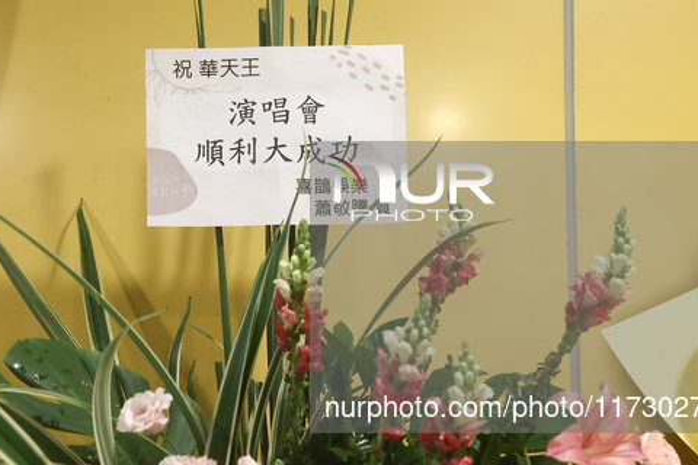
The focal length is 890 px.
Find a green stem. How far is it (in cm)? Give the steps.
Pixel: (223, 292)
Edges: (218, 227), (226, 362)
Size in pixels = √((226 − 218)² + (362 − 227)²) = 135 px
Actual size ≈ 16.6 cm
Distance = focal length × actual size ÷ size in pixels = 890 × 16.6 ÷ 135 = 109.4 cm
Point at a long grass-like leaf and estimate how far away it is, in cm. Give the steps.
Pixel: (245, 350)
Edges: (215, 458), (306, 162)
Size in pixels = √((306 − 215)² + (458 − 162)²) = 310 px
Actual size ≈ 30.3 cm
Distance = focal length × actual size ÷ size in pixels = 890 × 30.3 ÷ 310 = 87.0 cm
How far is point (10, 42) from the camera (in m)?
1.20
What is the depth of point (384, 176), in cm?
84.4
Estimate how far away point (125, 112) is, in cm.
120.5
